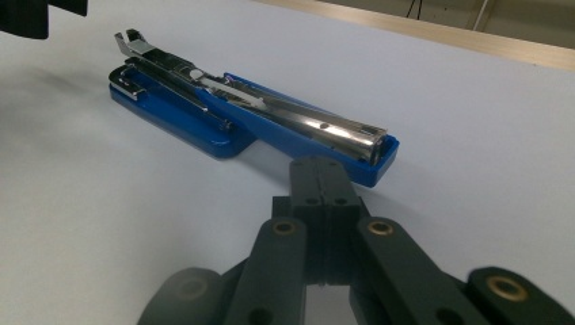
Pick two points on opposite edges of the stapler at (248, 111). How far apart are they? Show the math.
Real size ≈ 4.3 cm
Edges: (231, 156), (259, 86)
Size in the image = √((259 - 231)² + (156 - 86)²) = 75 px
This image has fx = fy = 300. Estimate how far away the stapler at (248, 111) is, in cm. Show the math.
Depth = focal length · real size / size in the image = 300 · 4.3 / 75 = 17.2 cm
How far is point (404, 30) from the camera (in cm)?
34.2
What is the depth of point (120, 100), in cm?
21.5
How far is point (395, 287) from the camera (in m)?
0.050
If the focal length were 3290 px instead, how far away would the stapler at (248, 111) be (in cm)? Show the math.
Depth = focal length · real size / size in the image = 3290 · 4.3 / 75 = 188.6 cm
